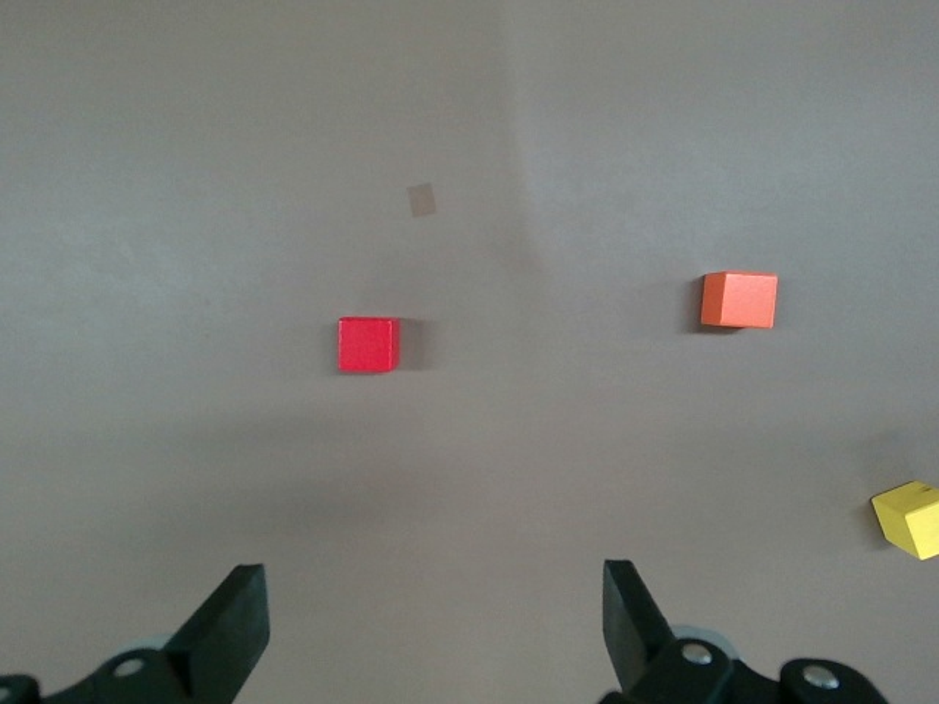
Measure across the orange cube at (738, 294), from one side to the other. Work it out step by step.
True span ≈ 4.9 cm
Edges: (736, 326), (741, 272)
Apparent span = √((741 − 736)² + (326 − 272)²) = 54 px
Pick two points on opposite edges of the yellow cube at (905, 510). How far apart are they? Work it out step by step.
True span ≈ 6.3 cm
Edges: (905, 484), (905, 549)
Apparent span = 549 − 484 = 65 px
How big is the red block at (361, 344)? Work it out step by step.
True span ≈ 5.5 cm
Edges: (338, 344), (398, 344)
Apparent span = 398 − 338 = 60 px
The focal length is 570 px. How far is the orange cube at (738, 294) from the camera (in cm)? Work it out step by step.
Depth = focal length × true span / apparent span = 570 × 4.9 / 54 = 51.7 cm
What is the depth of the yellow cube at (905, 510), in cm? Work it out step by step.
Depth = focal length × true span / apparent span = 570 × 6.3 / 65 = 55.2 cm
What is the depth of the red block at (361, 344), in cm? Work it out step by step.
Depth = focal length × true span / apparent span = 570 × 5.5 / 60 = 52.2 cm
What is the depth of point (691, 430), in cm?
57.1
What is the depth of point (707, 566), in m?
0.585
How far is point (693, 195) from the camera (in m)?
0.548
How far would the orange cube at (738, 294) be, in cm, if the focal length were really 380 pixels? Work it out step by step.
Depth = focal length × true span / apparent span = 380 × 4.9 / 54 = 34.5 cm
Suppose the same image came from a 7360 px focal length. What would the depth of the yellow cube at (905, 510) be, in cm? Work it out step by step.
Depth = focal length × true span / apparent span = 7360 × 6.3 / 65 = 713.4 cm
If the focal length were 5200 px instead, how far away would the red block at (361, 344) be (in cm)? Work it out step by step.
Depth = focal length × true span / apparent span = 5200 × 5.5 / 60 = 476.7 cm
